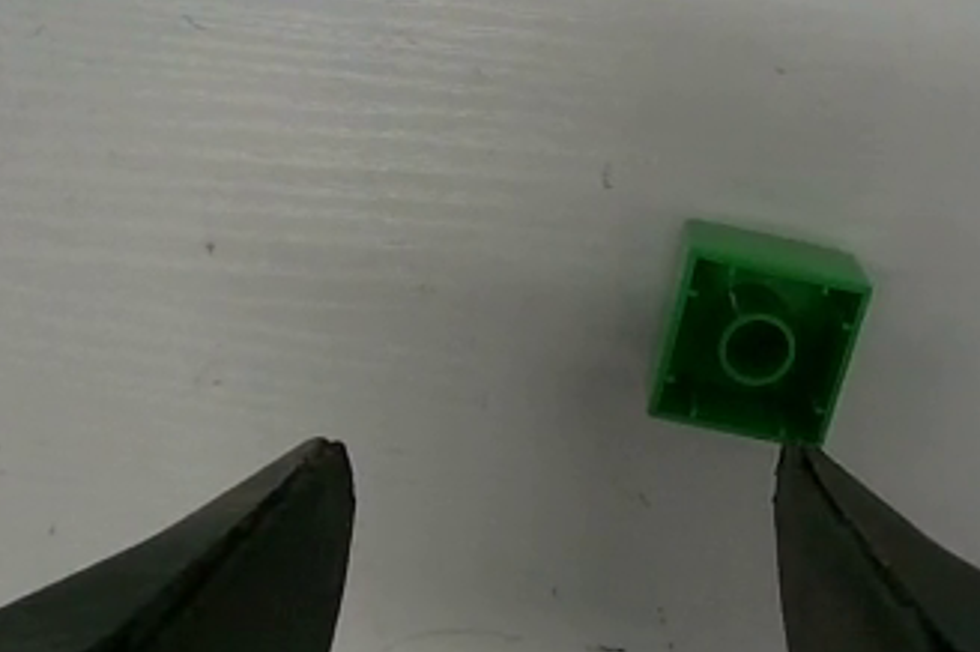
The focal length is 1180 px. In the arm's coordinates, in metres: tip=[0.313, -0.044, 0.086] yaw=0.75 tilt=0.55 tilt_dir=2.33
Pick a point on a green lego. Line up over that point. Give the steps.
Green lego: pixel (766, 318)
Going straight down, the gripper lands at: (580, 292)
Offset right in the image ≈ 0.033 m
Offset up in the image ≈ 0.002 m
Image right, in the arm's axes = (cos(yaw), sin(yaw)) = (cos(0.75), sin(0.75)) = (0.732, 0.682)
Image up, in the arm's axes = (-sin(yaw), cos(yaw)) = (-0.682, 0.732)
Move = offset right · image right + offset up · image up = 0.033 · (0.732, 0.682) + 0.002 · (-0.682, 0.732) = (0.023, 0.024) m
Target = tip + move = (0.313, -0.044) + (0.023, 0.024) = (0.336, -0.020) m
Distance to move = √(0.023² + 0.024²) = 0.033 m
Lined up already (within 0.02 m)? 0.033 ≥ 0.02, so no
